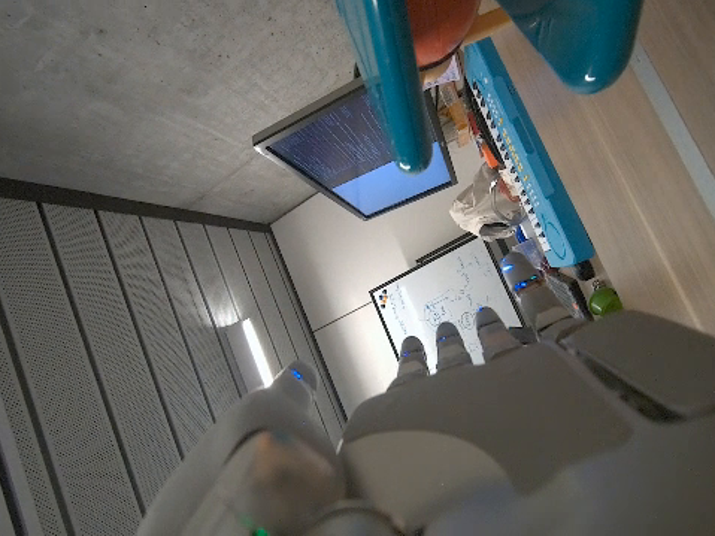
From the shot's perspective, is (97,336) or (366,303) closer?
(97,336)

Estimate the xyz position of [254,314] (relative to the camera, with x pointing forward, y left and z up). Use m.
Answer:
(2.109, 0.635, -0.271)

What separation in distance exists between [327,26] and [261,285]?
1.46 m

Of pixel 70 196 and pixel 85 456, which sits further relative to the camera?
pixel 70 196

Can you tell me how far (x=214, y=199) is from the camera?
2.03 metres

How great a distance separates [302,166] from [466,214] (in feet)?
2.50

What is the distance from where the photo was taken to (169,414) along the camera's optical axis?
1.40 meters

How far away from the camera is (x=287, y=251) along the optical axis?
2.63 meters

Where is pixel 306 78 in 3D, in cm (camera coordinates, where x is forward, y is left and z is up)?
(150.9, 21.6, 76.2)

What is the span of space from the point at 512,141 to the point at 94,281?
62.13 inches

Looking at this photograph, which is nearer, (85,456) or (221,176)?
(85,456)

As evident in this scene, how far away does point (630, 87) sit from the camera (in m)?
0.23

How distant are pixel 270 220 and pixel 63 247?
1.39 meters

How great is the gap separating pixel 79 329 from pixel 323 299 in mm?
1442

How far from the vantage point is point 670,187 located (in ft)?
0.74

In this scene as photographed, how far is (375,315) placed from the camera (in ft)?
7.70

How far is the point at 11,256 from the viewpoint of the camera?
47.89 inches

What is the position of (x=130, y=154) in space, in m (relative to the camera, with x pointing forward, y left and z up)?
(1.469, 0.938, 0.430)

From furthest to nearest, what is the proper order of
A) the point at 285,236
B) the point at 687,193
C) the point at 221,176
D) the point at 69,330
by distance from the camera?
the point at 285,236, the point at 221,176, the point at 69,330, the point at 687,193

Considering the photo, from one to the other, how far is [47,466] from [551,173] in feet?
4.96

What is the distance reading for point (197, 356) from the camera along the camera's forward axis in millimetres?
1642

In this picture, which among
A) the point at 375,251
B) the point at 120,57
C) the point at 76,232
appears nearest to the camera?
the point at 120,57

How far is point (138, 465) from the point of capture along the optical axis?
4.027 feet
